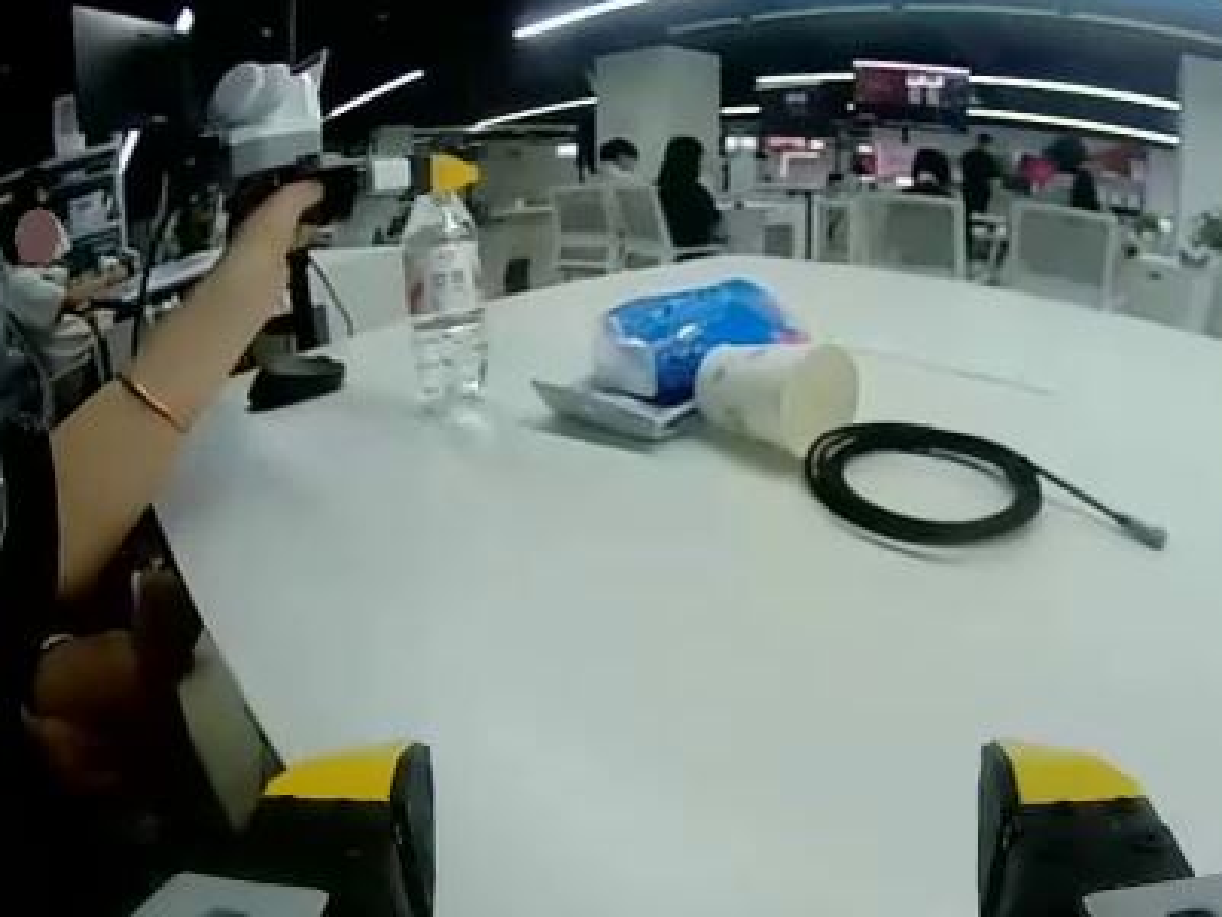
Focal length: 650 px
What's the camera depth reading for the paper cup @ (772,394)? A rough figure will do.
Roughly 36 cm.
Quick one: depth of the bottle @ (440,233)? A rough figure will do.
It's roughly 42 cm from the lens.
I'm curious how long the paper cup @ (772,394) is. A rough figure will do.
Roughly 10 cm at its longest.
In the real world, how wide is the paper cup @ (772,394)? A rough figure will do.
About 6 cm.
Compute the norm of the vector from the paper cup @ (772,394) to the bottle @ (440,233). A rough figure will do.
Around 27 cm.
